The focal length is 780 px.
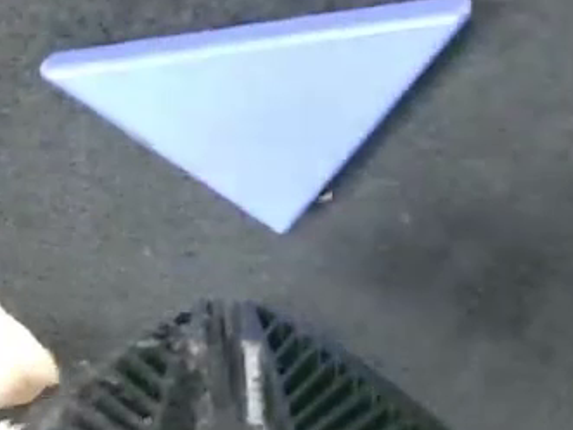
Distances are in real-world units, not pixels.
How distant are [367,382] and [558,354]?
0.181 ft

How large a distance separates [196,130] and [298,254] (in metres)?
0.031

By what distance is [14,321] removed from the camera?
6.52 inches

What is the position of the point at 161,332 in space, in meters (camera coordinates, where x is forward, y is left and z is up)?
(0.120, 0.019, -0.018)

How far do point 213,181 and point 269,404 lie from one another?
44 mm

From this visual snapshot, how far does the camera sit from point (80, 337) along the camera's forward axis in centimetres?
16.5

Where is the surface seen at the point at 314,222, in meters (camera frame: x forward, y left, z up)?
(0.142, -0.005, -0.001)

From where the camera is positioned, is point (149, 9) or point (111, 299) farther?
point (111, 299)

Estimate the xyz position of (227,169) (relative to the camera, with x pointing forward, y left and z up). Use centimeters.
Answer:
(13.5, 1.0, 0.8)

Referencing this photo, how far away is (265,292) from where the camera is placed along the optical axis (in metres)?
0.152

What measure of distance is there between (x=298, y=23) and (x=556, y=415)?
0.094 meters

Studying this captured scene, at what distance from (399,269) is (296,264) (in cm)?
1.9

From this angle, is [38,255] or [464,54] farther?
[38,255]

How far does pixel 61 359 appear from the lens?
170 millimetres

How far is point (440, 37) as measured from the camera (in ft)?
0.388

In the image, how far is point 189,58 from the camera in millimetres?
126

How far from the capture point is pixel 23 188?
14.7 centimetres

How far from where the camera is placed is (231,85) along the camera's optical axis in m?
0.127

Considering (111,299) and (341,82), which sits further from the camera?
(111,299)

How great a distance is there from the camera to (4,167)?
145mm
